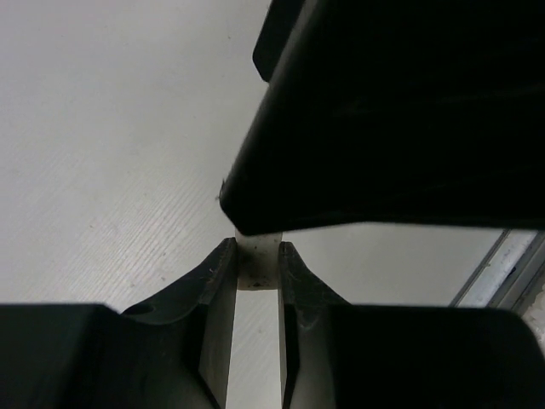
Measured from the camera, the surface at x=111, y=91 is 28.4 cm away.
The camera's distance to the surface at x=267, y=313 comes out to 26.6 cm.
distance from the surface at x=207, y=82 to the surface at x=267, y=313 is roughly 20.0 cm
From the lens, the surface at x=239, y=308 is about 26.6 cm away.
